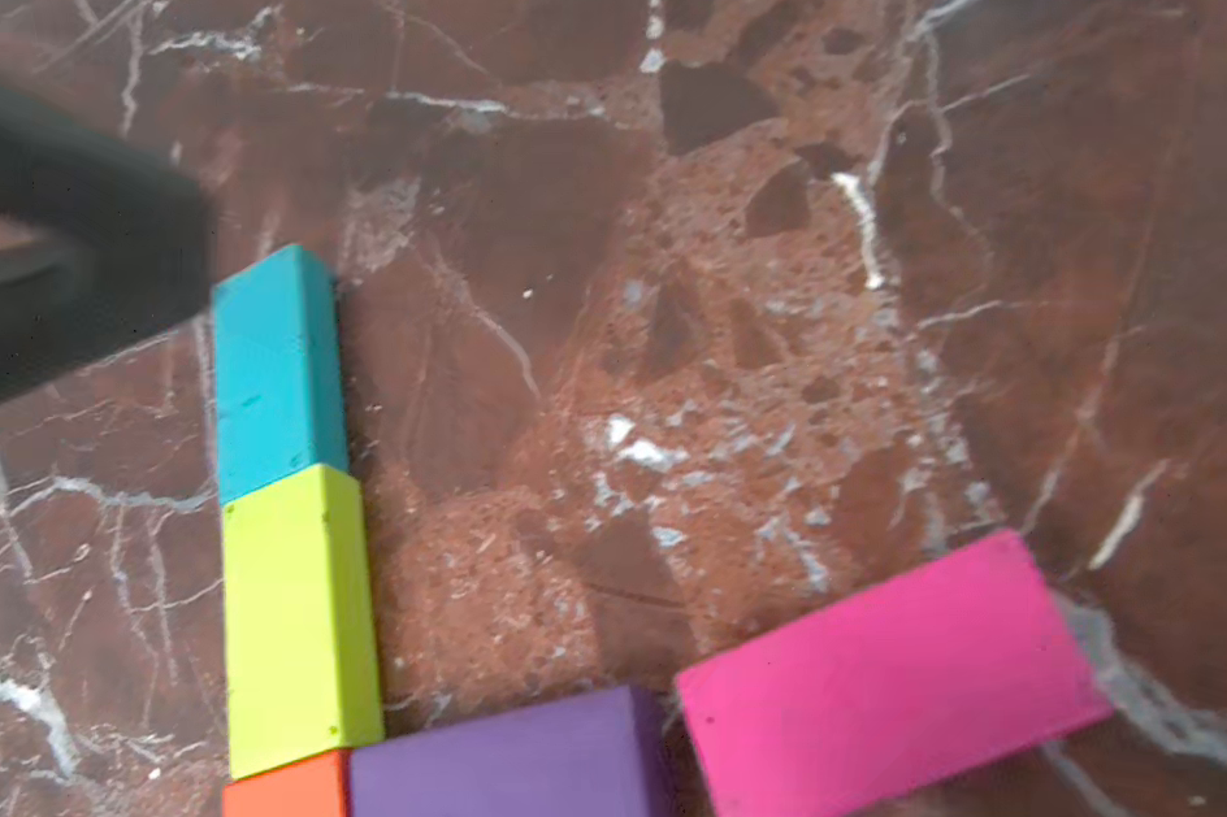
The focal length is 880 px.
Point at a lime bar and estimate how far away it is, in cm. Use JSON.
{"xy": [298, 621], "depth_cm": 19.0}
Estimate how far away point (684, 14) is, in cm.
21.5
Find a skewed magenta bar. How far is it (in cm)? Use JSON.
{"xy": [885, 686], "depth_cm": 14.0}
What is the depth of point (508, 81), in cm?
23.3
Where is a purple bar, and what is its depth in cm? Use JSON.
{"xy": [508, 800], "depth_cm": 15.9}
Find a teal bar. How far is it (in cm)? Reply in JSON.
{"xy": [278, 372], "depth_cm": 21.4}
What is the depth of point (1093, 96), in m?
0.168
